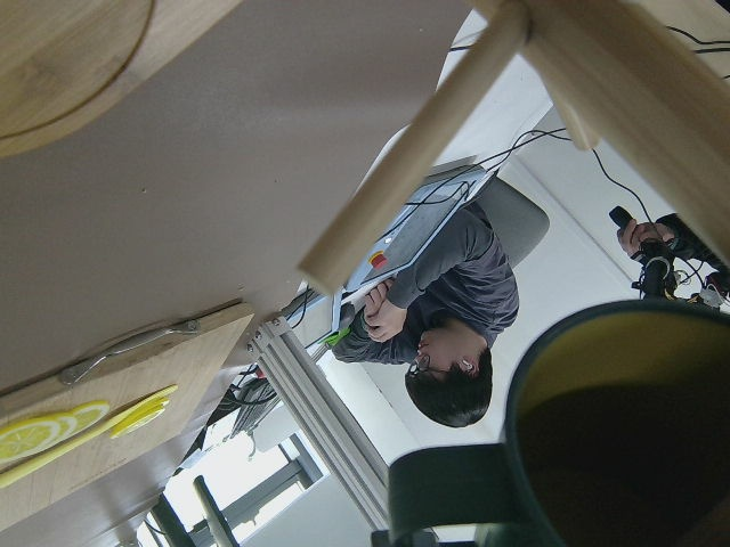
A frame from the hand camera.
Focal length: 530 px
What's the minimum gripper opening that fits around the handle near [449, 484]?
1.6 cm
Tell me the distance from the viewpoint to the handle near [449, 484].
11.3 cm
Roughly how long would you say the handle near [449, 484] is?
2.7 cm
